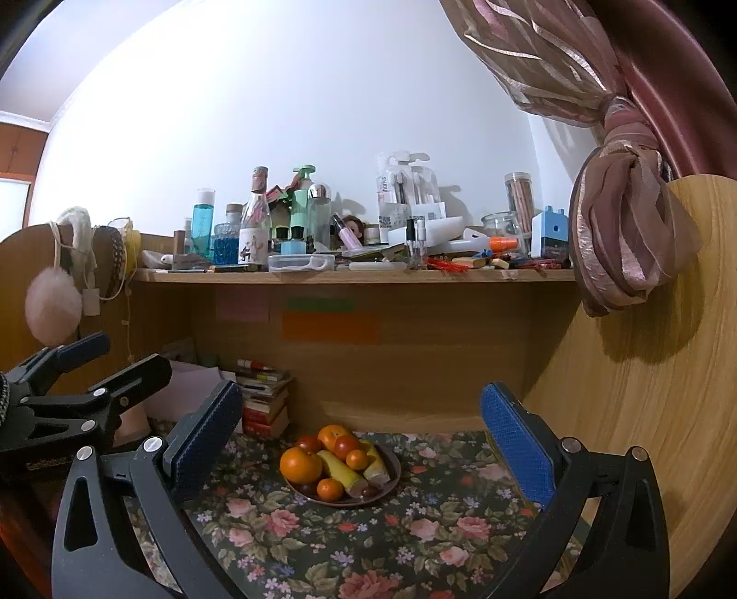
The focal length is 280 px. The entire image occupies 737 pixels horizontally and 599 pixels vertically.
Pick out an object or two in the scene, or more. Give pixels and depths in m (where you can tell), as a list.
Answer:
- floral cloth [415, 544]: 0.260 m
- plate [392, 466]

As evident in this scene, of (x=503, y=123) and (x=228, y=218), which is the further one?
(x=503, y=123)

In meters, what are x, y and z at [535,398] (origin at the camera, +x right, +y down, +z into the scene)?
(0.329, 0.173, 0.441)

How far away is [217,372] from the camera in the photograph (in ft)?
1.60

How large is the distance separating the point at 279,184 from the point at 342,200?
0.493 ft

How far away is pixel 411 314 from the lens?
1.806 feet

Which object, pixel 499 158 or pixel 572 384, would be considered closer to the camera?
pixel 572 384

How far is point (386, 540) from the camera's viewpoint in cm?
27.1

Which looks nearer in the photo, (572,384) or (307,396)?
(572,384)

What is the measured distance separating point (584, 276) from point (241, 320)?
24.66 inches

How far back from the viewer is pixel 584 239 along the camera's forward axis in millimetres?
172

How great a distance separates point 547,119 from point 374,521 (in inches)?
30.59

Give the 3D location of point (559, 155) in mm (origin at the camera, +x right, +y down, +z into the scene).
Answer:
(383, -289, 389)

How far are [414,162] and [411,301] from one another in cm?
27.1

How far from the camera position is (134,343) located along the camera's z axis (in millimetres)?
431

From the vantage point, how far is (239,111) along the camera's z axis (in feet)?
1.87

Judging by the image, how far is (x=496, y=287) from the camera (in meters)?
0.52

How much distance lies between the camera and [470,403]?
54.8cm
